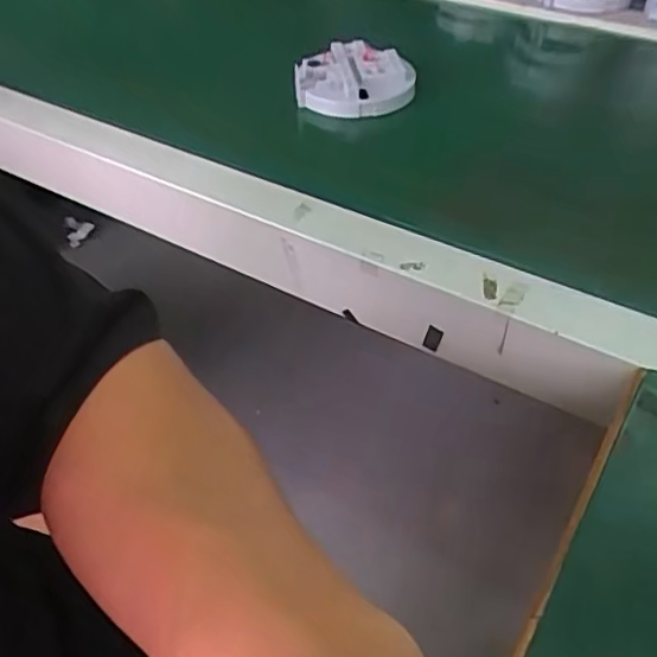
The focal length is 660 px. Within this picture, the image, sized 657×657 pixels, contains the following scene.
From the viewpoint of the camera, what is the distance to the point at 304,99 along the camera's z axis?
0.560m

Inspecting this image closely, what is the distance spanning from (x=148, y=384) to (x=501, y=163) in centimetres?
64.5

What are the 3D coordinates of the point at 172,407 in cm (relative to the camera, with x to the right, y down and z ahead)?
(-5.9, 3.0, 25.1)

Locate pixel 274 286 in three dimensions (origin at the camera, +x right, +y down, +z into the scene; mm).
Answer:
(-39, -31, 485)

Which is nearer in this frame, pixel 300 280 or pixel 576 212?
pixel 300 280

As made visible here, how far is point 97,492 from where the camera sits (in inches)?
8.60

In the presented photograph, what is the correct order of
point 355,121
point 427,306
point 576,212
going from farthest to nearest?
point 576,212 > point 355,121 > point 427,306

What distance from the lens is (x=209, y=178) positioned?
48.6 centimetres

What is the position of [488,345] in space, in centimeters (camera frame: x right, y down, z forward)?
(9.7, 1.0, 40.3)

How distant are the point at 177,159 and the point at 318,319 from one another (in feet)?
0.539

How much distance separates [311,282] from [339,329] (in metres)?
0.039

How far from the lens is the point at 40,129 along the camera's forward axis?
1.808ft

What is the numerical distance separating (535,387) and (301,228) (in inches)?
6.97

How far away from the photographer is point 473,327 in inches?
15.66

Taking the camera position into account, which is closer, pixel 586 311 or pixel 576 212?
pixel 586 311

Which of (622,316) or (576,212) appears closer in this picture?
(622,316)

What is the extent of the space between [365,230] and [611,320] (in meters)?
0.159

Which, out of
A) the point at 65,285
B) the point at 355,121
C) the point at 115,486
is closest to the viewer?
the point at 115,486

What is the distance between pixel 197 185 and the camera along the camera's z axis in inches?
18.87

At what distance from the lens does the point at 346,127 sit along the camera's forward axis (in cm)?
56.8

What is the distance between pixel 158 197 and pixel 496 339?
0.274m

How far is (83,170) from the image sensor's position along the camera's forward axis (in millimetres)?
539

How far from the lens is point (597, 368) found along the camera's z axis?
365 mm
